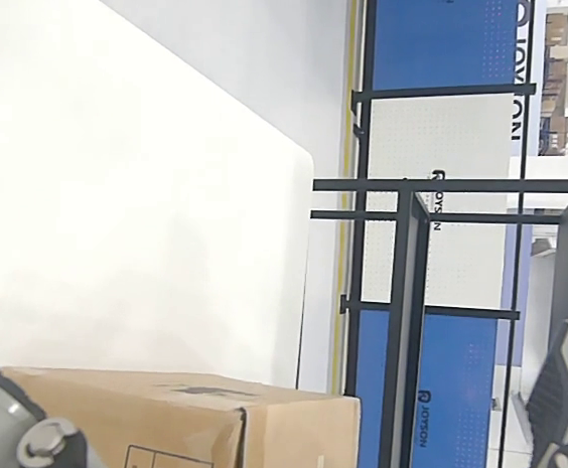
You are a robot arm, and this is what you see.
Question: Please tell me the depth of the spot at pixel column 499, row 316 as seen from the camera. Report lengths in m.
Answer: ~2.944 m.

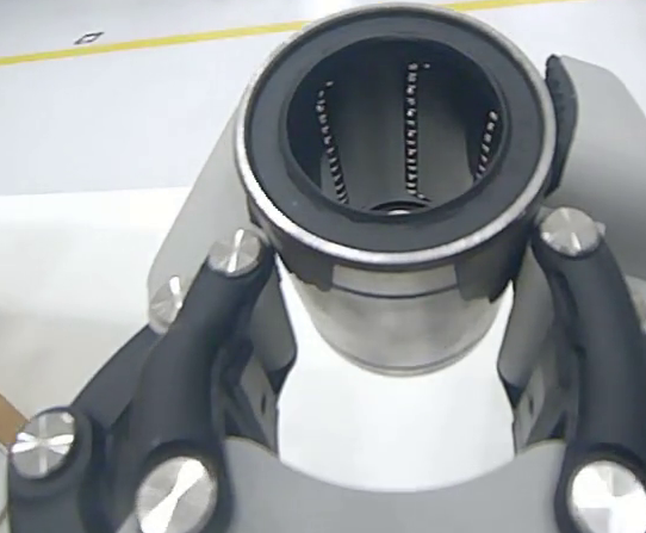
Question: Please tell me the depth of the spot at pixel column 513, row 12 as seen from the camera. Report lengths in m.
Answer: ~1.916 m.

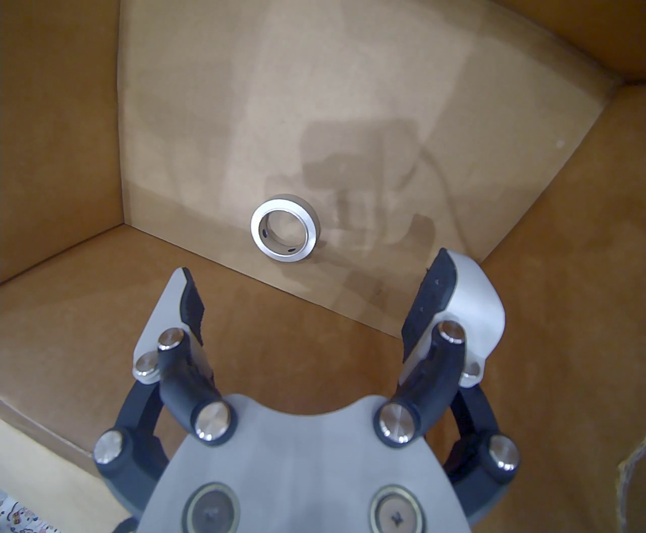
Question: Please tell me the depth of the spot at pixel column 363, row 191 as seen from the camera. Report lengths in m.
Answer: ~0.161 m.

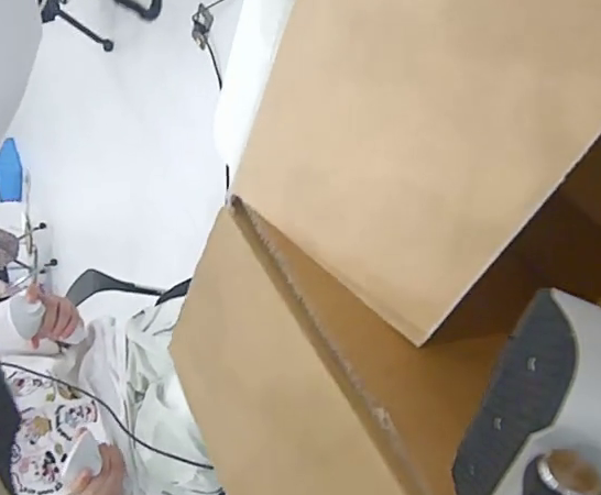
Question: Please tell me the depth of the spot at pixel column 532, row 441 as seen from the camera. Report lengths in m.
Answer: ~0.078 m.

